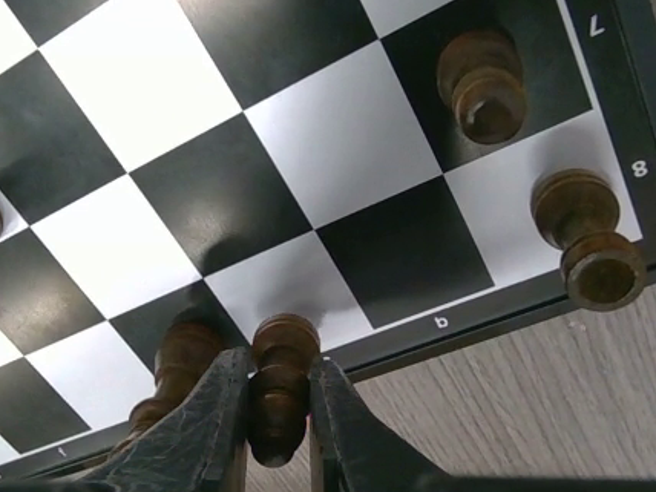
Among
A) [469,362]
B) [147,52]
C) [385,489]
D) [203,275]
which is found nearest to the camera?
[385,489]

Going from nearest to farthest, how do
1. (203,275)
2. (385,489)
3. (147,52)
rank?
(385,489), (147,52), (203,275)

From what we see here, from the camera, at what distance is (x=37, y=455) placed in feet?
0.67

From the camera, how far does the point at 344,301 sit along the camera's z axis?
0.538 ft

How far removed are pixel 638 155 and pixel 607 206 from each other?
0.01 metres

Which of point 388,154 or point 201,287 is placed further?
point 201,287

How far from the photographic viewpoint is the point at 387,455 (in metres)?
0.09

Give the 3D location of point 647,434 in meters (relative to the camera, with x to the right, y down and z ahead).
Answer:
(0.095, 0.057, 0.199)

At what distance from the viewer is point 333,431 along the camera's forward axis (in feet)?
0.31

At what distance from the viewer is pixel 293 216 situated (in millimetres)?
153

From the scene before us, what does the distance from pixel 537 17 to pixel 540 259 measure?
5.3 cm

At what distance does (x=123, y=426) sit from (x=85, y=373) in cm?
2.2

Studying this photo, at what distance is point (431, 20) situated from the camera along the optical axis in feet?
0.43

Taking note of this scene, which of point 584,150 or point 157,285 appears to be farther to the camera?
point 157,285

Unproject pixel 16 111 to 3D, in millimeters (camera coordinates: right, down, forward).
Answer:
(-69, -30, 146)

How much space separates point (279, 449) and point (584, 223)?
7.5cm

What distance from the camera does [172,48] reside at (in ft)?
0.45

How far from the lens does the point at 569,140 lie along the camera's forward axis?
0.14 meters

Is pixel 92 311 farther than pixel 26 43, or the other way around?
pixel 92 311

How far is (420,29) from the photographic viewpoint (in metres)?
0.13

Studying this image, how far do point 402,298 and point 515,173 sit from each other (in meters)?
0.04

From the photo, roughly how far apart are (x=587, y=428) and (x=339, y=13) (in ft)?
0.47

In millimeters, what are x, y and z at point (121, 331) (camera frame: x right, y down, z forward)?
(-56, 23, 175)
